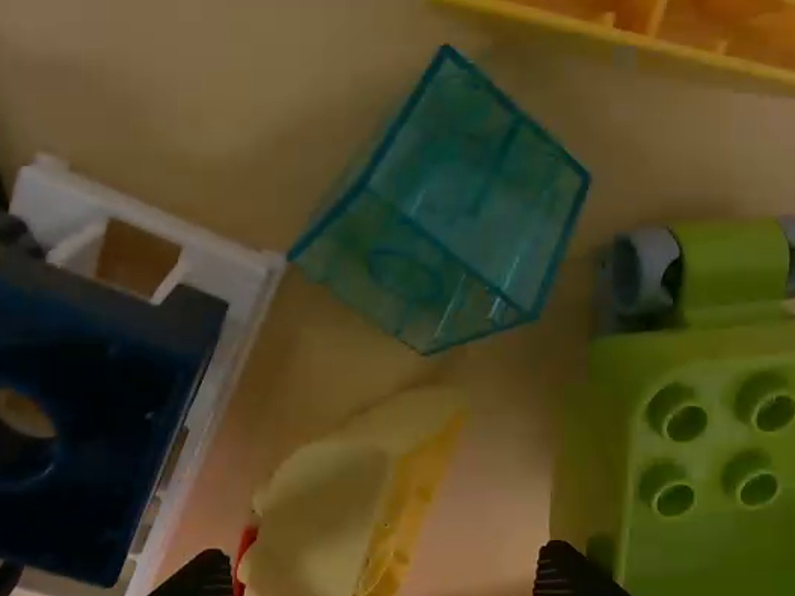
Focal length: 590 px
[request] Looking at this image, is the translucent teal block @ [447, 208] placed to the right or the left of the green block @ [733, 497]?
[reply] left
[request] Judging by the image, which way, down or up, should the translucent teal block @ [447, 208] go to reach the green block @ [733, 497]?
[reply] down
